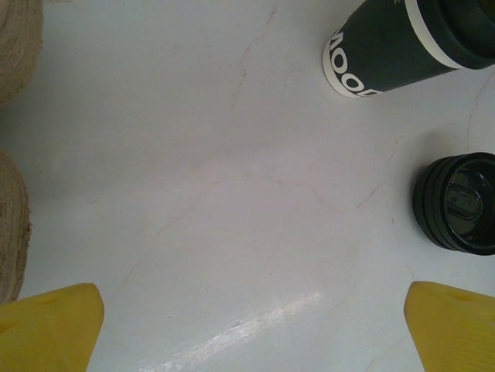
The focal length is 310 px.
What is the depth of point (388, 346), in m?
0.271
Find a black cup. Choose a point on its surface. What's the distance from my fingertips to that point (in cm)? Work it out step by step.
Where the fingertips would meet: at (253, 299), depth ≈ 9.4 cm
Black cup: at (454, 191), depth ≈ 27.4 cm
Ahead = object depth − fingertip depth = 27.4 − 9.4 = 18.0 cm
Right of the fingertips ≈ 18.6 cm
Down from the fingertips ≈ -2.9 cm
Distance = √(ahead² + right² + down²) = √(18.0² + 18.6² + (-2.9)²) = 26.0 cm
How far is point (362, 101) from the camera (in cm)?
28.1
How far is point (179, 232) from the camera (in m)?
0.211
